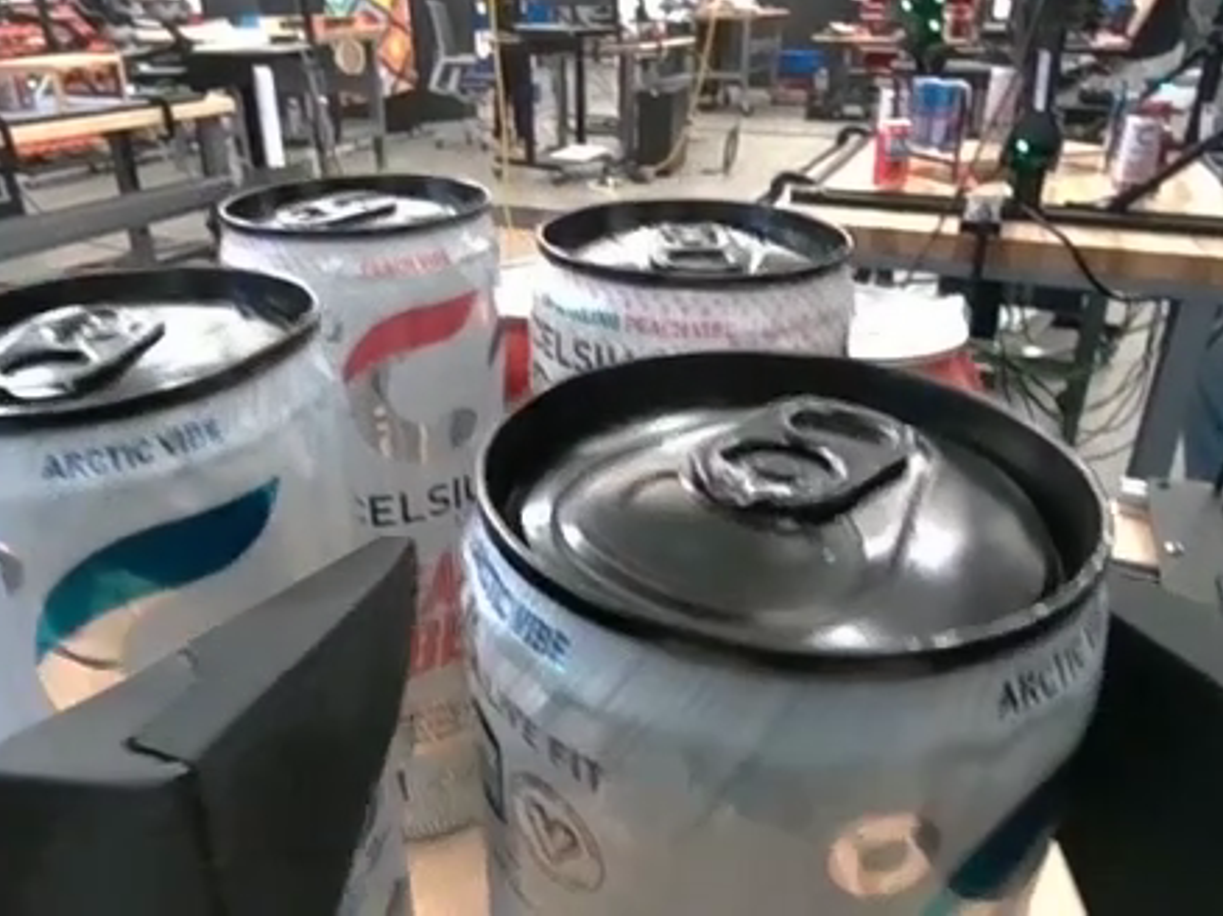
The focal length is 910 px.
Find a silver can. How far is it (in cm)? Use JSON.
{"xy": [786, 610], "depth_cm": 7.0}
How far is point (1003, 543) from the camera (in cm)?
8.0
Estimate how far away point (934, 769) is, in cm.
6.6
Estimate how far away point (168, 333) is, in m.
0.117
